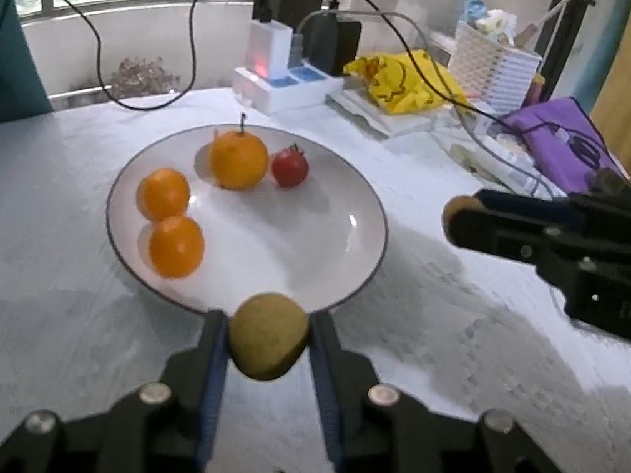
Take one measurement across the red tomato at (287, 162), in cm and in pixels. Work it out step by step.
Physical span ≈ 2.9 cm
Endpoints: (282, 148), (296, 186)
Apparent span = sqrt((296 - 282)^2 + (186 - 148)^2) = 40 px
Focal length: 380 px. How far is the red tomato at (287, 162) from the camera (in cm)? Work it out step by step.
Depth = focal length * physical span / apparent span = 380 * 2.9 / 40 = 27.6 cm
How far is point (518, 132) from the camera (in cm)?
37.5
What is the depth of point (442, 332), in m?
0.216
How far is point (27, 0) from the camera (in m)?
1.271
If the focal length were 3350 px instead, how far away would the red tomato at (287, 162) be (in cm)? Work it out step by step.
Depth = focal length * physical span / apparent span = 3350 * 2.9 / 40 = 242.9 cm
